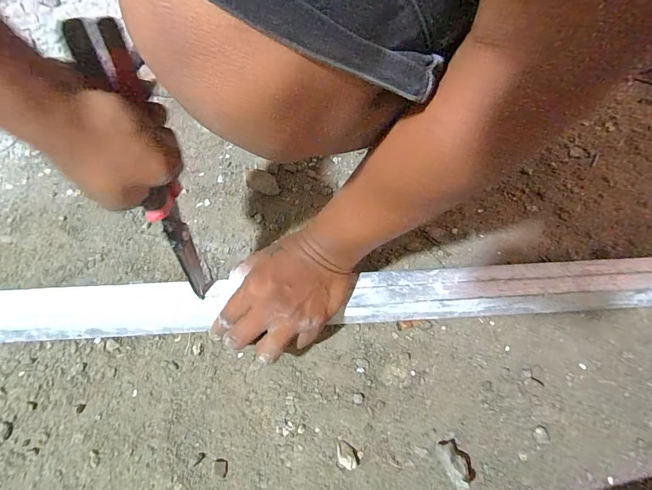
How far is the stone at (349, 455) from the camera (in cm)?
29.4
